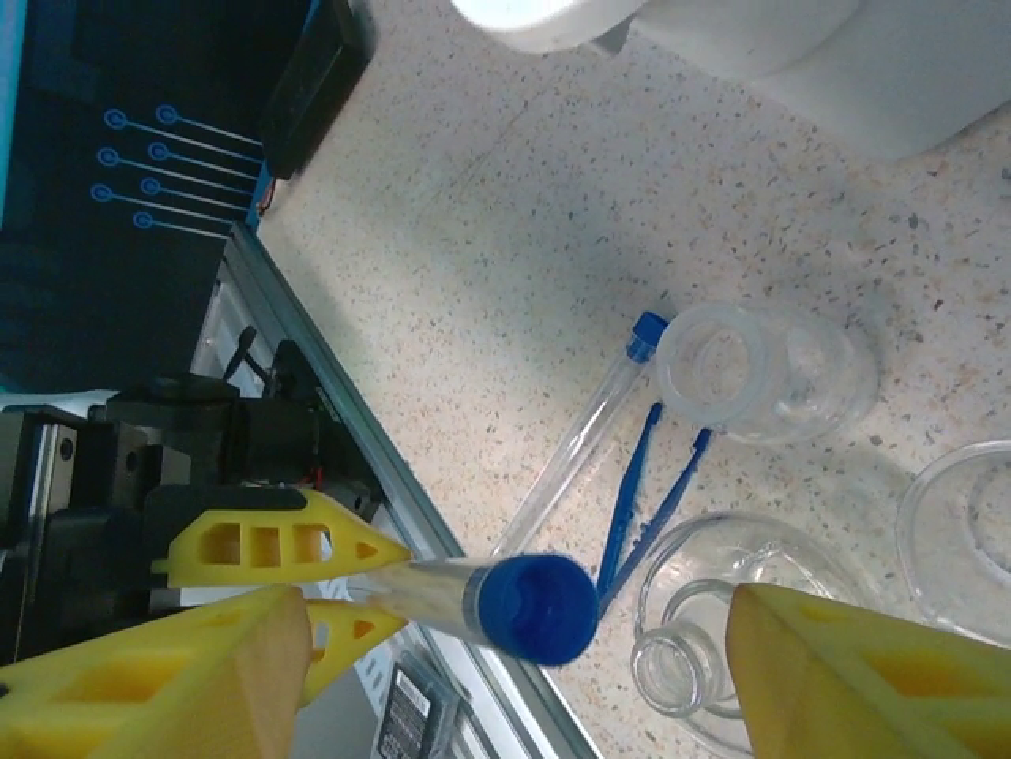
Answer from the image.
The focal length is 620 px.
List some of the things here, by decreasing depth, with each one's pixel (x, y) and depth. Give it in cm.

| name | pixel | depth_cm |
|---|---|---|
| clear glass dish | [954, 528] | 19.2 |
| clear glass jar | [751, 373] | 16.2 |
| clear glass dish | [678, 666] | 16.1 |

